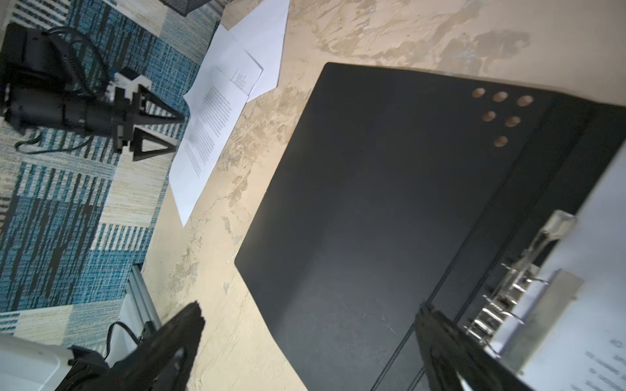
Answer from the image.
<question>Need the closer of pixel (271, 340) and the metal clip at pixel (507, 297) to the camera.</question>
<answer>metal clip at pixel (507, 297)</answer>
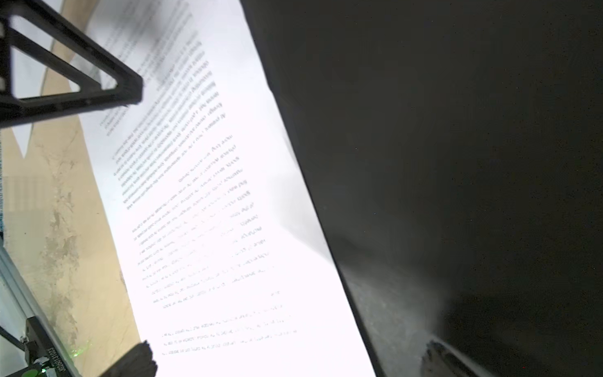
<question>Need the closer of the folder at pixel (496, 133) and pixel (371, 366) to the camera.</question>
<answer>folder at pixel (496, 133)</answer>
